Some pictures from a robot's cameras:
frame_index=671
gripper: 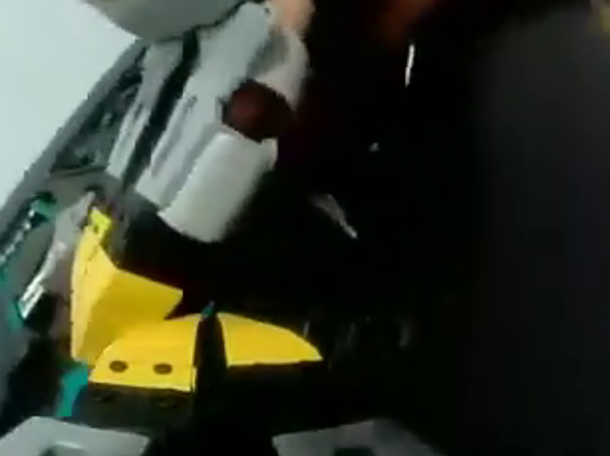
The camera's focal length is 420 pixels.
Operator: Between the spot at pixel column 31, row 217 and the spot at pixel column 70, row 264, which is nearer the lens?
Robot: The spot at pixel column 70, row 264
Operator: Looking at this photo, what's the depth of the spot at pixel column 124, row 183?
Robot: 13.9 centimetres
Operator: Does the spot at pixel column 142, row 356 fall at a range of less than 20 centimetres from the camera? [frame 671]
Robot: Yes
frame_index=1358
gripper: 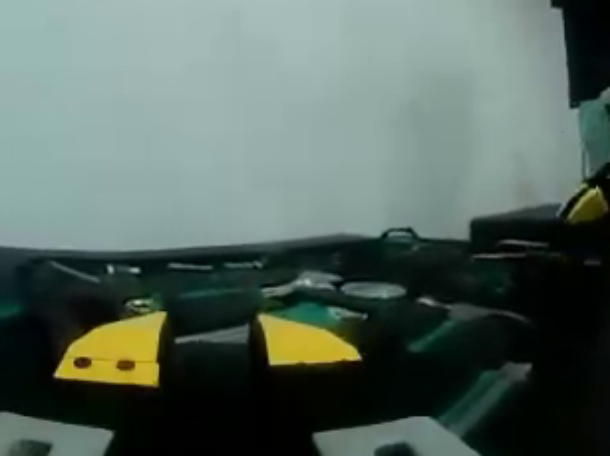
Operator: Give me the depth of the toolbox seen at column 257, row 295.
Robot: 31.8 centimetres
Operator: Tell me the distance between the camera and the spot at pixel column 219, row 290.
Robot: 32.5 centimetres
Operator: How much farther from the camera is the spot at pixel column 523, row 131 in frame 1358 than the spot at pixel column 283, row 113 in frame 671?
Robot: 171.5 centimetres
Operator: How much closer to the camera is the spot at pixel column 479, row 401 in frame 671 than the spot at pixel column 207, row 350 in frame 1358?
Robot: 11.0 centimetres
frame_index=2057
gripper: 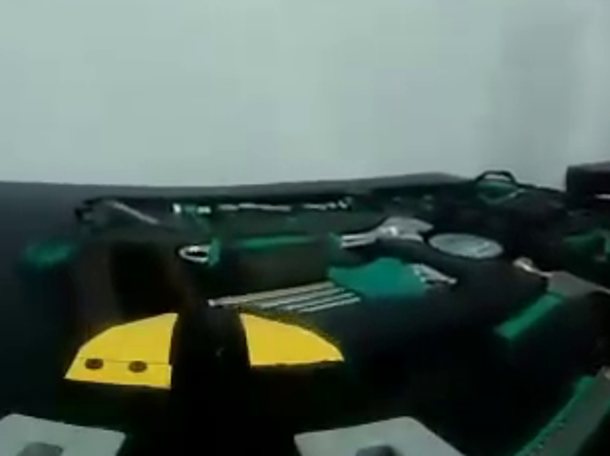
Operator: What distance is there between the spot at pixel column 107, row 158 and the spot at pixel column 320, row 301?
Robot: 48.4 centimetres
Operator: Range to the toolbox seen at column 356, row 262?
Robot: 25.2 centimetres
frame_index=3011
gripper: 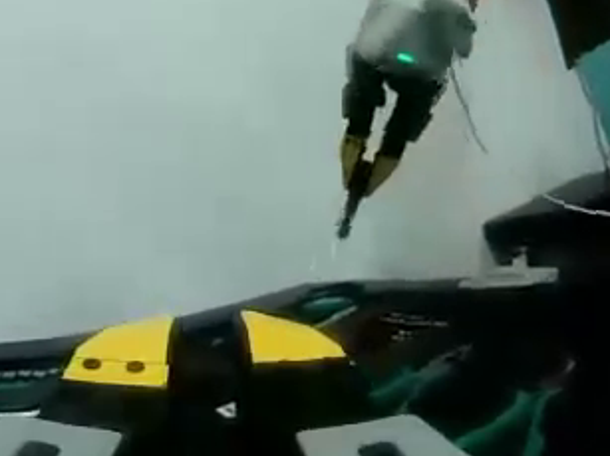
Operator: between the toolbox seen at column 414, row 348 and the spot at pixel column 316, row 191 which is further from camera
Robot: The spot at pixel column 316, row 191
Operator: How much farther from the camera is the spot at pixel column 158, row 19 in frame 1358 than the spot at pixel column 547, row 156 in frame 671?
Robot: 49.5 centimetres
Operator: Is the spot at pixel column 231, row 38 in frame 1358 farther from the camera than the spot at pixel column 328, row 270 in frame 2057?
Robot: Yes
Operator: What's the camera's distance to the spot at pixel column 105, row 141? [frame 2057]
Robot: 55.2 centimetres
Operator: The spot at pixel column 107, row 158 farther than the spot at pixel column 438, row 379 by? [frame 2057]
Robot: 45.0 centimetres
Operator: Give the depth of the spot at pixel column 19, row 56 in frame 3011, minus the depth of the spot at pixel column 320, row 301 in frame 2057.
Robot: 30.9 centimetres
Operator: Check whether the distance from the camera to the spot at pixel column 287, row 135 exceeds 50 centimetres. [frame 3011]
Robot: Yes
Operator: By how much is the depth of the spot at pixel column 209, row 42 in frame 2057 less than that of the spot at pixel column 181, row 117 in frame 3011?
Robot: 10.3 centimetres
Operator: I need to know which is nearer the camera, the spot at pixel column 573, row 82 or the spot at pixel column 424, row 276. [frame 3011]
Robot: The spot at pixel column 424, row 276
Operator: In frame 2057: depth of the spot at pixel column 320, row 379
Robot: 7.2 centimetres
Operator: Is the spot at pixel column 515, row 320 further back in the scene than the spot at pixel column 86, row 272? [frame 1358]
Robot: No
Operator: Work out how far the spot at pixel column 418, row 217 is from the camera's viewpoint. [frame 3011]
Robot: 105.9 centimetres
